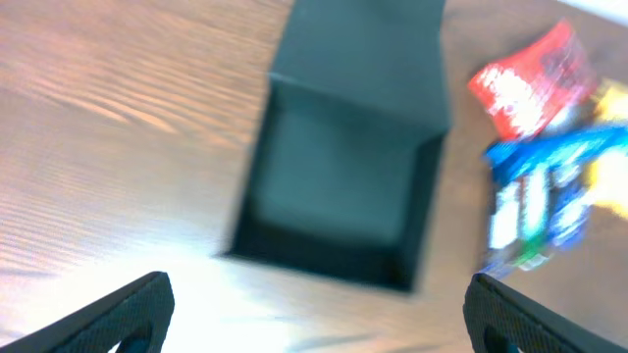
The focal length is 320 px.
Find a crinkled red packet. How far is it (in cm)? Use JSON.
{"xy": [540, 81], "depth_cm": 40.1}
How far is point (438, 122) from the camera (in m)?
0.33
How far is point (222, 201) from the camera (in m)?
0.37
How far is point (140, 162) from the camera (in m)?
0.36
